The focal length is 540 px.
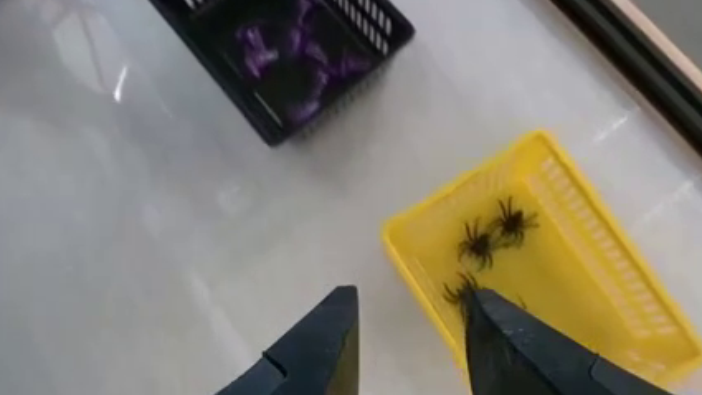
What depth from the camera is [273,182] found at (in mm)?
370

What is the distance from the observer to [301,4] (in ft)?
1.286

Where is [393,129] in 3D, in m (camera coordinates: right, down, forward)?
(0.030, -0.046, 0.370)

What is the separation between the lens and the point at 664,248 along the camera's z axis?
1.094ft

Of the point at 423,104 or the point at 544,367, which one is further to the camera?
the point at 423,104

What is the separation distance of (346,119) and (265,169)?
6.5 cm

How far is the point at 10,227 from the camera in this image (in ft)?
1.255

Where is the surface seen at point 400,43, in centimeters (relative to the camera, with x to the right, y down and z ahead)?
(3.0, -9.1, 32.3)

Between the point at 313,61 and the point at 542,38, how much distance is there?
0.527ft

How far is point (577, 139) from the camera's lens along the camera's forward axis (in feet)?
1.166

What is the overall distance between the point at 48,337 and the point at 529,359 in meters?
0.374

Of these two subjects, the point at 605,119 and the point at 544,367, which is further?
the point at 605,119

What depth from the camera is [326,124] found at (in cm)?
37.6

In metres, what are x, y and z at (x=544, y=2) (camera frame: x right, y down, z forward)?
(0.137, -0.137, 0.380)

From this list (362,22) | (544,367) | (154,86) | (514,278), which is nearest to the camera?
(544,367)

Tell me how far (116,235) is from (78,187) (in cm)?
4.6

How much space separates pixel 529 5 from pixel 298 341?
366mm

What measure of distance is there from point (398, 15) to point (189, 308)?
229mm

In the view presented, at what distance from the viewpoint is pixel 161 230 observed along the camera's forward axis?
0.370 m

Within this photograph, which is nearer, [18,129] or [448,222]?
[448,222]

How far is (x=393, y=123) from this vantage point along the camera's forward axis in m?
0.371

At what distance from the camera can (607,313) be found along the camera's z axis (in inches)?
12.62

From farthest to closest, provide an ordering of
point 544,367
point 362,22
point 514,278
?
point 362,22
point 514,278
point 544,367
